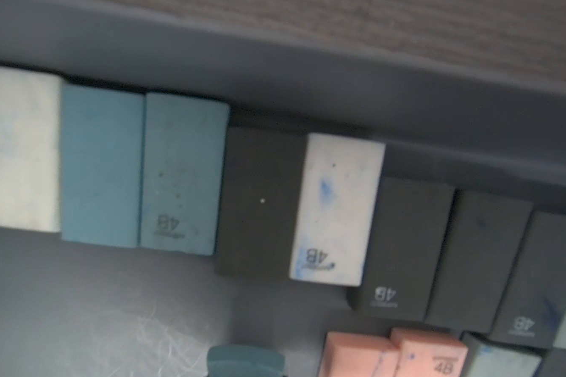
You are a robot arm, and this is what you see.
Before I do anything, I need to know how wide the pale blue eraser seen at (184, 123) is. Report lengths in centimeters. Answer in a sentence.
I'd estimate 2.4 cm.
